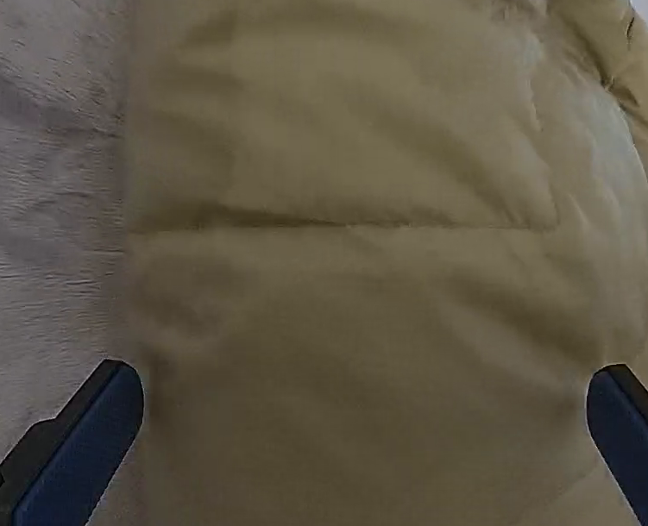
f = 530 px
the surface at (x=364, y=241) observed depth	102 mm
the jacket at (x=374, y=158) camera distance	102 mm
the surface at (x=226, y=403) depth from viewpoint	109 mm
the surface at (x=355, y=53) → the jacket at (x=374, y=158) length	22 mm
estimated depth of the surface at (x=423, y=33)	104 mm
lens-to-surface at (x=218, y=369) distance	108 mm
